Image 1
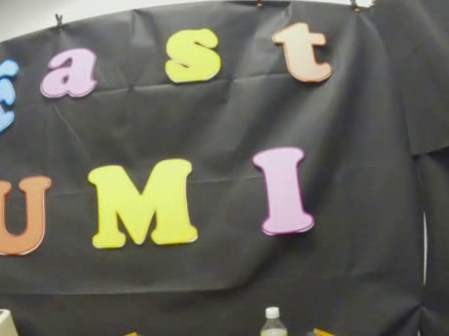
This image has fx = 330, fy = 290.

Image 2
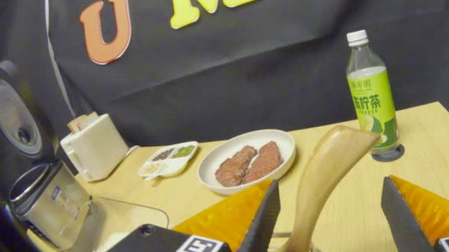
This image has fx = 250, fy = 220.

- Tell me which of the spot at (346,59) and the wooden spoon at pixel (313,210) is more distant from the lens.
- The spot at (346,59).
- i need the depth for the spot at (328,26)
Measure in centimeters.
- 56.9 cm.
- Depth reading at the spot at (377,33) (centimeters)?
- 51.1 cm.
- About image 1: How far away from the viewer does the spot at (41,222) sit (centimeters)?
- 98.6 cm.
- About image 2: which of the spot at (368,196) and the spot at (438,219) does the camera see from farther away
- The spot at (368,196).
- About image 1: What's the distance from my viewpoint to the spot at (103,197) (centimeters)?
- 103.8 cm.
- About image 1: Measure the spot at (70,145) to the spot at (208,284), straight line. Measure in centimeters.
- 73.2 cm.
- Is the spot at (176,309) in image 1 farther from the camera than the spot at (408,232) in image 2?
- Yes.
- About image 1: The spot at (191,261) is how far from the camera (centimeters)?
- 100.6 cm.
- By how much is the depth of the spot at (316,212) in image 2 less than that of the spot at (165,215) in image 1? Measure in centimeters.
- 90.4 cm.
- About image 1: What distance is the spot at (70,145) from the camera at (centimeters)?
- 105.3 cm.
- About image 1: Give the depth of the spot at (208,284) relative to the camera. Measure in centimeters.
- 98.4 cm.
